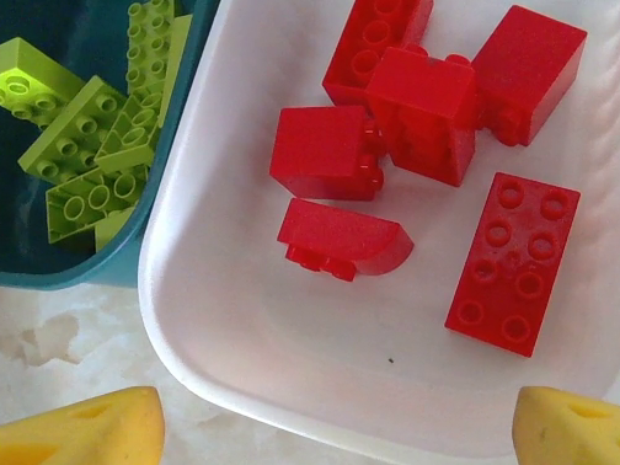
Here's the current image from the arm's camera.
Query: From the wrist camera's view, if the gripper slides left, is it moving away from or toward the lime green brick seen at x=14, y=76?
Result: toward
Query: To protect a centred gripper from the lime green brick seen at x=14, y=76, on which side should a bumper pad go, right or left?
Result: left
